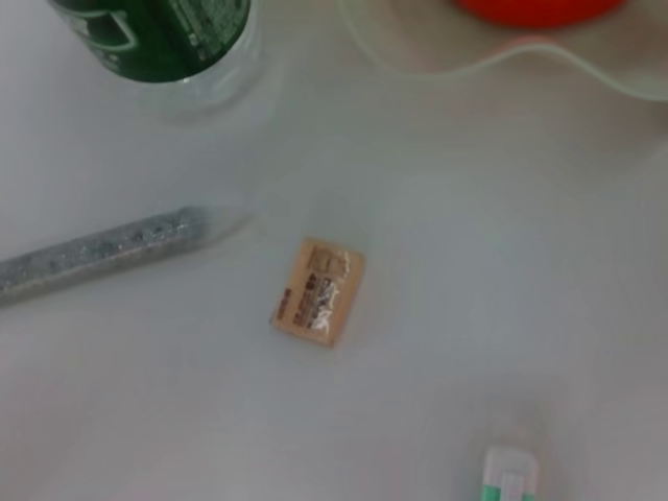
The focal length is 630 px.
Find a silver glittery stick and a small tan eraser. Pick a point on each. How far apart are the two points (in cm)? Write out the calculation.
Silver glittery stick: at (159, 237), depth ≈ 21.6 cm
Small tan eraser: at (318, 294), depth ≈ 20.5 cm
Offset across the image ≈ 5.8 cm
Depth offset = 21.6 - 20.5 = 1.1 cm
Total distance = sqrt(offset across the image^2 + depth offset^2) = sqrt(5.8^2 + 1.1^2) = 5.9 cm
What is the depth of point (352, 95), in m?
0.23
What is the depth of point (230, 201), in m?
0.23
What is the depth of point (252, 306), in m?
0.22
